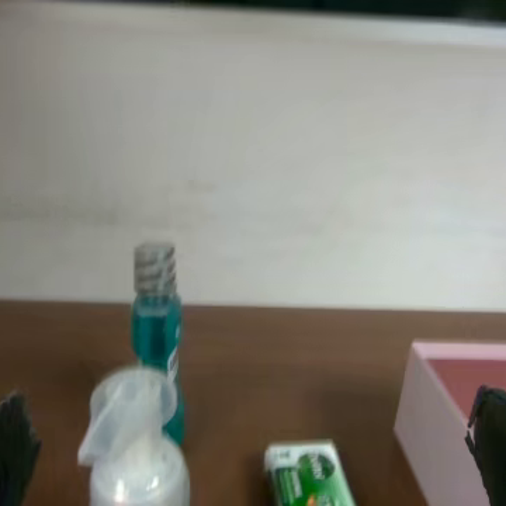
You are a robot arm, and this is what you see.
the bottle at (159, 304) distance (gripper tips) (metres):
0.253
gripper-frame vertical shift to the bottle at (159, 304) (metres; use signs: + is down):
0.110
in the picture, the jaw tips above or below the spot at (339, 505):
above
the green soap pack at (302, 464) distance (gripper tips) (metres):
0.276
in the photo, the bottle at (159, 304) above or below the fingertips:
above
